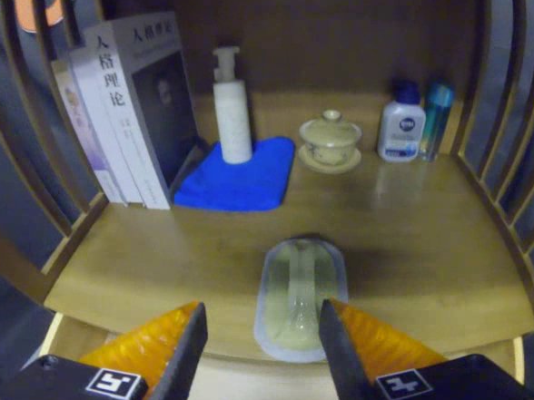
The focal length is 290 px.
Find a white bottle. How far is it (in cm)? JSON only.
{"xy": [404, 117], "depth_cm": 36.2}
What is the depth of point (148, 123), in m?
0.30
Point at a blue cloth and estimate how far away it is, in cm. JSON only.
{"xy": [227, 188], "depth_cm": 36.6}
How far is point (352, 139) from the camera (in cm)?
36.6
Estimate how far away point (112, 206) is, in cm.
38.2
